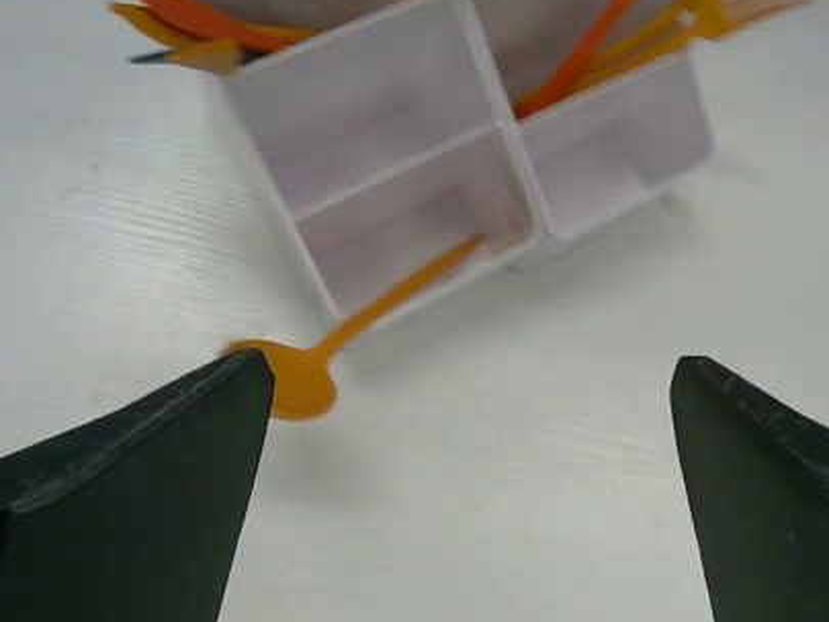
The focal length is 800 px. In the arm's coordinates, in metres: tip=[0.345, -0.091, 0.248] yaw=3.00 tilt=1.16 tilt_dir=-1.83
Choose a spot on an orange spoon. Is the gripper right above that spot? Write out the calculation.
Orange spoon: at (293, 379)
Going straight down, the gripper lands at: (359, 441)
Offset right in the image ≈ -0.031 m
Offset up in the image ≈ 0.014 m
Image right, in the arm's axes = (cos(yaw), sin(yaw)) = (cos(3.00), sin(3.00)) = (-0.990, 0.141)
Image up, in the arm's axes = (-sin(yaw), cos(yaw)) = (-0.141, -0.990)
Move = offset right × image right + offset up × image up = -0.031 × (-0.990, 0.141) + 0.014 × (-0.141, -0.990) = (0.029, -0.018) m
Goal = tip + move = (0.345, -0.091) + (0.029, -0.018) = (0.374, -0.109) m
Distance to move = √(0.029² + (-0.018)²) = 0.034 m
Lined up (within 0.02 m)? 0.034 ≥ 0.02, so no
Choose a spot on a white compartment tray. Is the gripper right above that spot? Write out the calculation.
White compartment tray: at (389, 103)
Going straight down, the gripper lands at: (359, 441)
Offset right in the image ≈ 0.004 m
Offset up in the image ≈ 0.154 m
Image right, in the arm's axes = (cos(yaw), sin(yaw)) = (cos(3.00), sin(3.00)) = (-0.990, 0.141)
Image up, in the arm's axes = (-sin(yaw), cos(yaw)) = (-0.141, -0.990)
Move = offset right × image right + offset up × image up = 0.004 × (-0.990, 0.141) + 0.154 × (-0.141, -0.990) = (-0.026, -0.152) m
Goal = tip + move = (0.345, -0.091) + (-0.026, -0.152) = (0.319, -0.243) m
Distance to move = √((-0.026)² + (-0.152)²) = 0.154 m
Lined up (within 0.02 m)? 0.154 ≥ 0.02, so no
